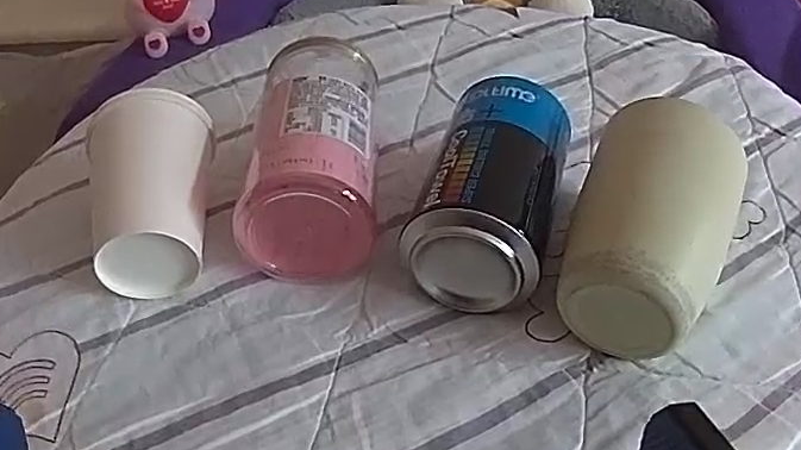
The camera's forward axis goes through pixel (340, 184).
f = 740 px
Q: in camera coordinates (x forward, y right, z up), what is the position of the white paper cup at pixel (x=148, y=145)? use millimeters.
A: (359, -90, 28)
